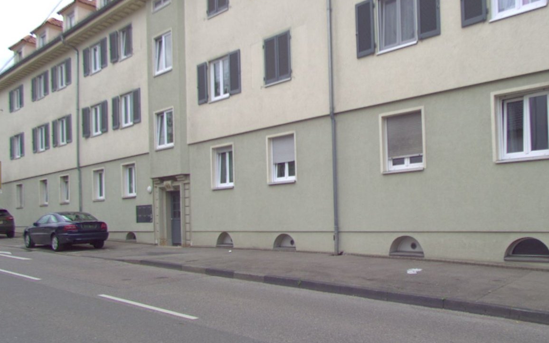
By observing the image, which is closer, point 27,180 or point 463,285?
point 463,285

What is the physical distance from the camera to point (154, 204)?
19.5m

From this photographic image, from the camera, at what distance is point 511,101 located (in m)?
9.88

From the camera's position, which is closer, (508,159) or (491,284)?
(491,284)

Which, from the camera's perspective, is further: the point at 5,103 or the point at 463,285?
the point at 5,103

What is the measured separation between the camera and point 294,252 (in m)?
13.9

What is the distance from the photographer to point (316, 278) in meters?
9.55

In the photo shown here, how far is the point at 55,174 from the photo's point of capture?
2641 centimetres

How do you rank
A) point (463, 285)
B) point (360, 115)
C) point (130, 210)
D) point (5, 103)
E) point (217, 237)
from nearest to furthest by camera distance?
1. point (463, 285)
2. point (360, 115)
3. point (217, 237)
4. point (130, 210)
5. point (5, 103)

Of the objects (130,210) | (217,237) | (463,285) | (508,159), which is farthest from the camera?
(130,210)

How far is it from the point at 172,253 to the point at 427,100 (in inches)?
424

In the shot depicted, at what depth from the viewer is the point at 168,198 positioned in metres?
19.2

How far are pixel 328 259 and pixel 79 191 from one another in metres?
16.0

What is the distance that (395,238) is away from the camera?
1139 centimetres

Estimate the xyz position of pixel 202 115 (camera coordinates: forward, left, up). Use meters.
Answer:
(17.25, 2.52, 1.93)

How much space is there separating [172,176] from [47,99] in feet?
43.4

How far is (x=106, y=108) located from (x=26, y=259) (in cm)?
753

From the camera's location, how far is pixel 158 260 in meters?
14.6

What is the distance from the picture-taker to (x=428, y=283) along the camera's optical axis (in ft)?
27.8

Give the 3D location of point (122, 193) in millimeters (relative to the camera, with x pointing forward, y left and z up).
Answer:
(21301, 6582, -968)

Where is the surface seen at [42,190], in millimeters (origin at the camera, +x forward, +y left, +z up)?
(28271, 13170, -1085)

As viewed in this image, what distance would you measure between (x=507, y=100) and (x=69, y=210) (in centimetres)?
2204

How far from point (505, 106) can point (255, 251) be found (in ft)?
27.8
